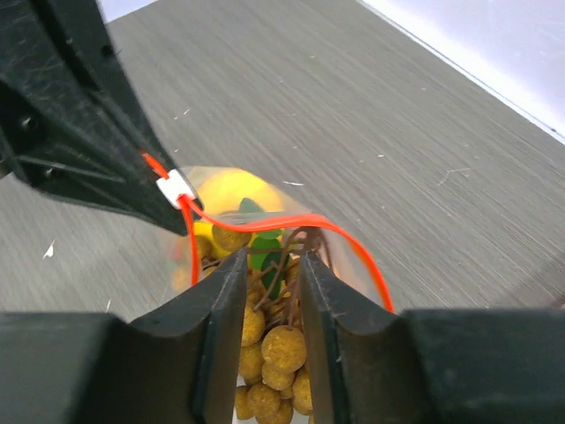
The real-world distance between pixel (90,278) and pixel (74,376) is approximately 40 centimeters.
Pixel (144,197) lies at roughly 16 centimeters from the camera.
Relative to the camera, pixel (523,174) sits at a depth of 45 centimeters.
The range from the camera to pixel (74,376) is 3 centimeters.
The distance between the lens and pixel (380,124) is 48 centimeters.
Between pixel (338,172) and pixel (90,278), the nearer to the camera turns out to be pixel (90,278).
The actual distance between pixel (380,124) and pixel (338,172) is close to 10 centimeters.
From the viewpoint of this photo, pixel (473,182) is 44 centimeters away.
